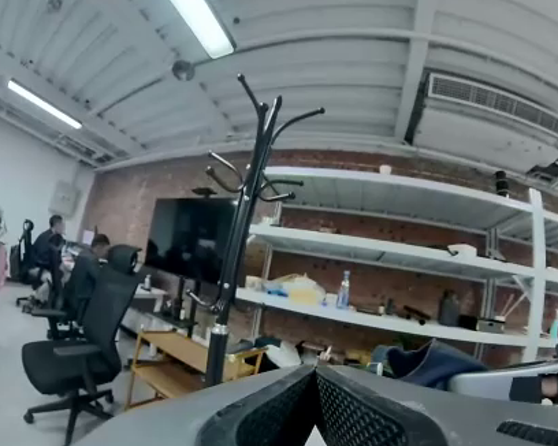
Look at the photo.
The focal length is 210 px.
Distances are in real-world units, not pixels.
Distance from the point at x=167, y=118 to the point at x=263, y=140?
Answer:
2.68 m
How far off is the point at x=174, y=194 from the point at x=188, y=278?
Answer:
1.34 m
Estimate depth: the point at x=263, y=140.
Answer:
0.63 m
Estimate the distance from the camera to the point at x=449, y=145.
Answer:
1.49 m
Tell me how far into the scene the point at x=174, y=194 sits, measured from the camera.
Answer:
2.58 m
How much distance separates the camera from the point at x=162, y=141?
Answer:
3.08 m
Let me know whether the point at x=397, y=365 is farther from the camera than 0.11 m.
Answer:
Yes
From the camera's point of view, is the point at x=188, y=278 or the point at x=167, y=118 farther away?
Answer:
The point at x=167, y=118
